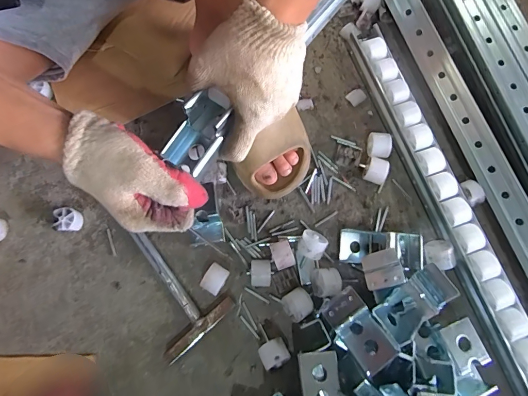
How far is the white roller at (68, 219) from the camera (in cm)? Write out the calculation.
Edge pixels: (53, 219), (84, 219)
Actual size ≈ 4.1 cm
Size in the image = 84 - 53 = 31 px
Focal length ≈ 360 px
Distance from the camera = focal length · actual size / size in the image = 360 · 4.1 / 31 = 47.6 cm
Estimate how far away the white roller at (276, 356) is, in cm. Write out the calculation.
Edge pixels: (261, 360), (287, 347)
Actual size ≈ 3.7 cm
Size in the image = √((287 - 261)² + (360 - 347)²) = 29 px
Distance from the camera = focal length · actual size / size in the image = 360 · 3.7 / 29 = 45.9 cm
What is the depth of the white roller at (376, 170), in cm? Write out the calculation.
Edge pixels: (382, 159), (372, 183)
Actual size ≈ 3.6 cm
Size in the image = √((382 - 372)² + (183 - 159)²) = 26 px
Distance from the camera = focal length · actual size / size in the image = 360 · 3.6 / 26 = 49.8 cm
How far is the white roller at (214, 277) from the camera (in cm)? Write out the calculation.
Edge pixels: (222, 266), (206, 291)
Actual size ≈ 3.8 cm
Size in the image = √((222 - 206)² + (291 - 266)²) = 30 px
Distance from the camera = focal length · actual size / size in the image = 360 · 3.8 / 30 = 45.6 cm
